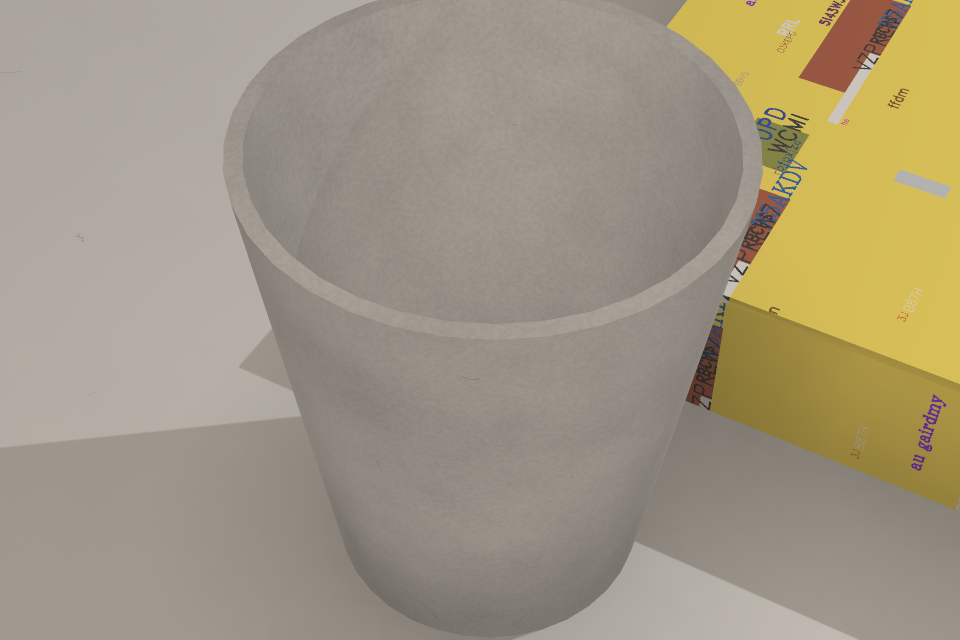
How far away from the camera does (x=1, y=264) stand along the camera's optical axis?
374 mm

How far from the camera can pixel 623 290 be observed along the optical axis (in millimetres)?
309

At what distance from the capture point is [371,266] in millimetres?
309

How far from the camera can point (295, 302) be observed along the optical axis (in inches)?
9.51

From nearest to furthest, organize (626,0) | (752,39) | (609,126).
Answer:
(609,126)
(752,39)
(626,0)

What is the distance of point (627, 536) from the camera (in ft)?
0.987

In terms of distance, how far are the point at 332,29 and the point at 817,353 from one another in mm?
113

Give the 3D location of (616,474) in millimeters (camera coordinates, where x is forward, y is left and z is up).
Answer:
(271, -23, -25)

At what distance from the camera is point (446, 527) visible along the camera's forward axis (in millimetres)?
274

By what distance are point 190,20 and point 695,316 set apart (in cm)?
23.3

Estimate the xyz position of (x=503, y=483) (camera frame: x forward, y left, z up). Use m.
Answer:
(0.261, -0.004, -0.026)

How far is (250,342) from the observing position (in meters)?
0.357

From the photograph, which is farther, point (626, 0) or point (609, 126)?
point (626, 0)

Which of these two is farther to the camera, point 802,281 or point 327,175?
point 802,281

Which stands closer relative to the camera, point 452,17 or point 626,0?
point 452,17

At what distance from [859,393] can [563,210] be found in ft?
0.224

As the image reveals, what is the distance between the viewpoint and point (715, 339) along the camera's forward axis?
1.081 ft

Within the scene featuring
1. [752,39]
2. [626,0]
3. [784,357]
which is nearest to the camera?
[784,357]

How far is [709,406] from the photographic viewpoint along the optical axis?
344mm

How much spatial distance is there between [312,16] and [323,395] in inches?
7.96

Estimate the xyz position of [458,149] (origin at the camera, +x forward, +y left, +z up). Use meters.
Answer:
(0.303, 0.004, 0.031)

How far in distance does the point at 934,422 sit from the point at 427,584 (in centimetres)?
10.2

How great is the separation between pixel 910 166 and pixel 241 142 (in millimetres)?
157
